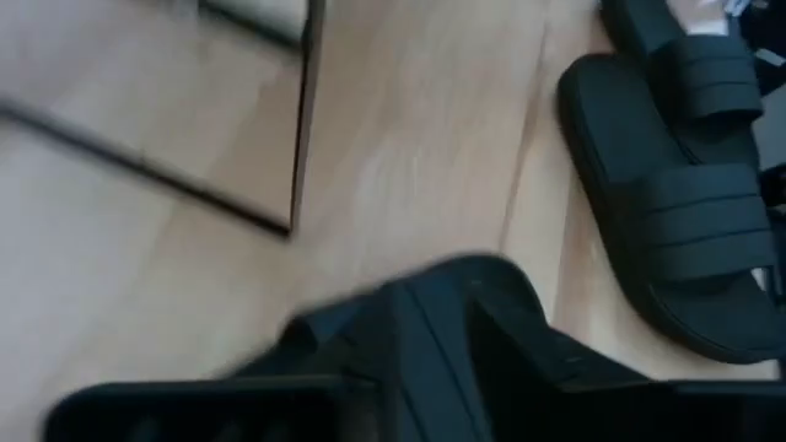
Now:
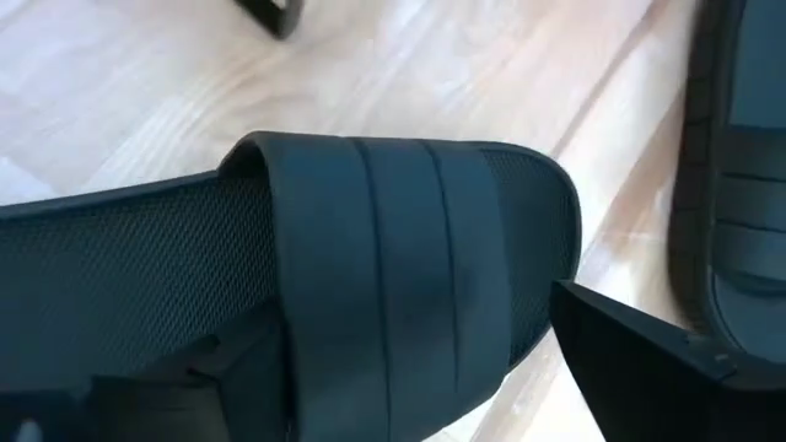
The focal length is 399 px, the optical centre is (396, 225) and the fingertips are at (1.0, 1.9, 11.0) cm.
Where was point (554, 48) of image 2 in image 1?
[470, 183]
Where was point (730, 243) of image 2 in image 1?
[656, 261]
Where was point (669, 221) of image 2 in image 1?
[610, 263]
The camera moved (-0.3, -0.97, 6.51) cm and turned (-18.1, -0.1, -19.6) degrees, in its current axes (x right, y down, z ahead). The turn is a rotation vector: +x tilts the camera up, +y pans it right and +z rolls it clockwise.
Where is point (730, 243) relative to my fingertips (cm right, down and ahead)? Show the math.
Same point in image 1: (656, 261)
Lens distortion: small
Corrected for the turn = (656, 261) rotated by (18.1, 0.1, 19.6) degrees = (648, 222)
Parallax in x = 648 - 730 = -82 px
Pixels from centre = 648 - 396 = 252 px
Depth = (focal length × move right - pixels from centre × move ahead) / parallax = (399 × (-0.3) - 252 × 6.51) / (-82) = (-119.7 - 1640.52) / (-82) = -1760.22 / (-82) = 21.5 cm
Right of the camera ≈ 18.3 cm
Down from the camera ≈ 1.0 cm
From the fingertips = (right, down, depth) - fingertips = (18.3, 1.0, 21.5) - (1.0, 1.9, 11.0) = (17.3, -0.9, 10.5) cm
Between the fingers? no
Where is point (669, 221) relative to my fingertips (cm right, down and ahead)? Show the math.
Same point in image 1: (610, 263)
Lens distortion: small
Corrected for the turn = (610, 263) rotated by (18.1, 0.1, 19.6) degrees = (605, 208)
Parallax in x = 605 - 669 = -64 px
Pixels from centre = 605 - 396 = 209 px
Depth = (focal length × move right - pixels from centre × move ahead) / parallax = (399 × (-0.3) - 209 × 6.51) / (-64) = (-119.7 - 1360.59) / (-64) = -1480.29 / (-64) = 23.1 cm
Right of the camera ≈ 16.0 cm
Down from the camera ≈ -0.2 cm
From the fingertips = (right, down, depth) - fingertips = (16.0, -0.2, 23.1) - (1.0, 1.9, 11.0) = (15.0, -2.1, 12.1) cm
Between the fingers? no
